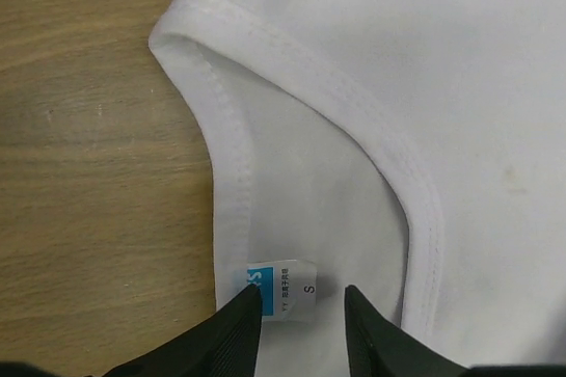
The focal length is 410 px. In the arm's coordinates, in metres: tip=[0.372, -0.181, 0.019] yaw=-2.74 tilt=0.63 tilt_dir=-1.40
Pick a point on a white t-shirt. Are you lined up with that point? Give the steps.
White t-shirt: at (375, 122)
Where the gripper would land, going straight down: (298, 279)
Offset right in the image ≈ 0.029 m
Offset up in the image ≈ 0.058 m
Image right, in the arm's axes = (cos(yaw), sin(yaw)) = (cos(-2.74), sin(-2.74)) = (-0.920, -0.391)
Image up, in the arm's axes = (-sin(yaw), cos(yaw)) = (0.391, -0.920)
Move = offset right × image right + offset up × image up = 0.029 × (-0.920, -0.391) + 0.058 × (0.391, -0.920) = (-0.004, -0.065) m
New position = tip + move = (0.372, -0.181) + (-0.004, -0.065) = (0.368, -0.246) m
Length of the move = √((-0.004)² + (-0.065)²) = 0.065 m
Lined up (within 0.02 m)? 0.065 ≥ 0.02, so no
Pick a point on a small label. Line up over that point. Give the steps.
Small label: at (286, 283)
Where the gripper would land, going straight down: (298, 279)
Offset right in the image ≈ -0.005 m
Offset up in the image ≈ -0.001 m
Image right, in the arm's axes = (cos(yaw), sin(yaw)) = (cos(-2.74), sin(-2.74)) = (-0.920, -0.391)
Image up, in the arm's axes = (-sin(yaw), cos(yaw)) = (0.391, -0.920)
Move = offset right × image right + offset up × image up = -0.005 × (-0.920, -0.391) + (-0.001) × (0.391, -0.920) = (0.004, 0.003) m
New position = tip + move = (0.372, -0.181) + (0.004, 0.003) = (0.376, -0.178) m
Length of the move = √(0.004² + 0.003²) = 0.005 m
Lined up already (within 0.02 m)? 0.005 < 0.02, so yes
